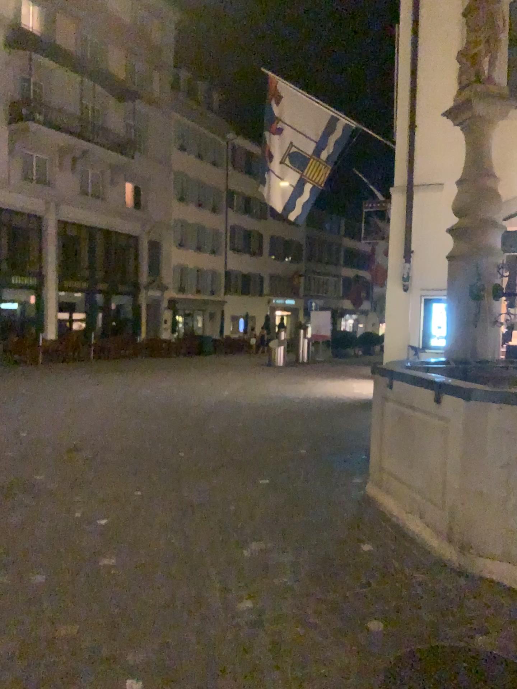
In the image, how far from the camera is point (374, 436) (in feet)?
15.8

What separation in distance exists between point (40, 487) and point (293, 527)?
7.08ft

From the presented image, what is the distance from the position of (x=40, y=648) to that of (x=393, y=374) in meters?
3.02

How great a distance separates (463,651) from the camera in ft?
8.85

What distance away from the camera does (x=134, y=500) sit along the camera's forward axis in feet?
15.2

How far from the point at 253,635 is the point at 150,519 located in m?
1.62

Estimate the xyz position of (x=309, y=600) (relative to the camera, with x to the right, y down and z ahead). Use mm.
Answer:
(288, 1451, 3188)

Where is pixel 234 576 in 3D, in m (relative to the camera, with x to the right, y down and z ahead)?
(-0.14, 1.44, 3.47)

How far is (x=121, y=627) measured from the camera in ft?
9.58

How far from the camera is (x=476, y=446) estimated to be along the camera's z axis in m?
3.44

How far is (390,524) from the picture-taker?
418 centimetres

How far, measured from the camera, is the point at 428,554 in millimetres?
3686

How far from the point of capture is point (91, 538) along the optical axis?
3.99m

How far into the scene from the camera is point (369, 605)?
3121 mm

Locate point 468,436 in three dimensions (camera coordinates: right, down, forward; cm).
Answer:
(128, 60, 350)
